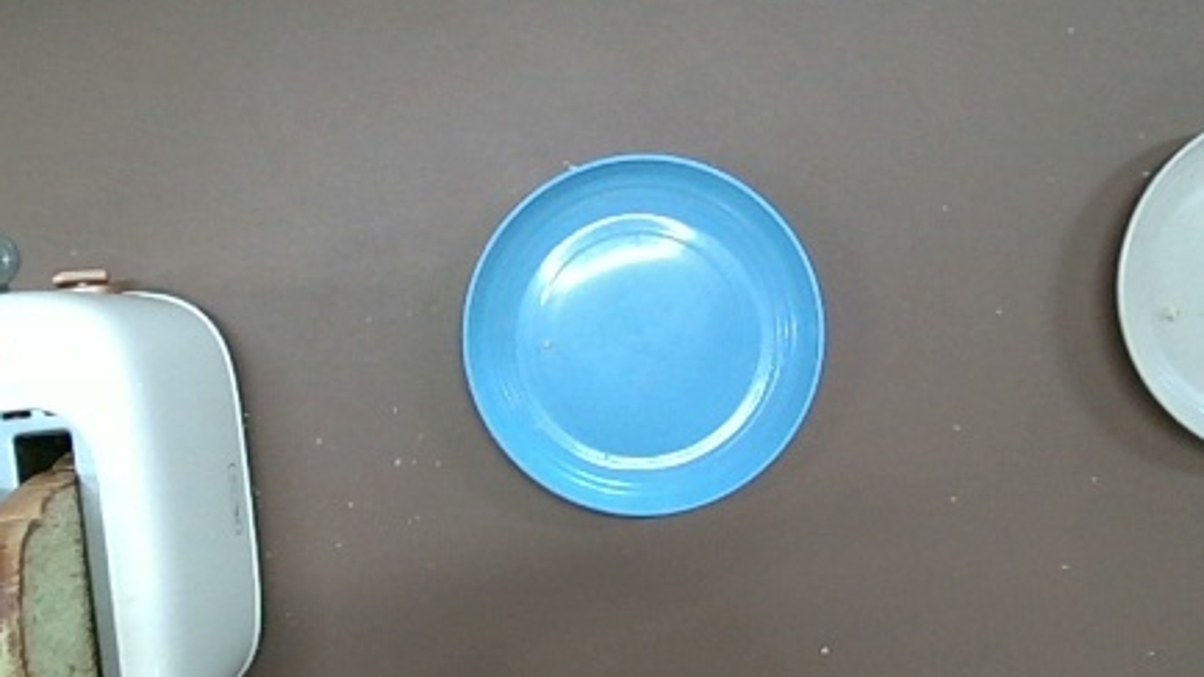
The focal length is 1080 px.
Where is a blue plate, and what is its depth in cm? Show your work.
Location: (647, 298)
Edge pixels: (464, 335), (822, 335)
Size in pixels = 822 − 464 = 358 px
Physical size ≈ 19.7 cm
Distance = focal length × physical size / size in pixels = 1080 × 19.7 / 358 = 59.4 cm
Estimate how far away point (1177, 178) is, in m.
0.601
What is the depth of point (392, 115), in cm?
60.9
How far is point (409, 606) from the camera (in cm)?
62.0
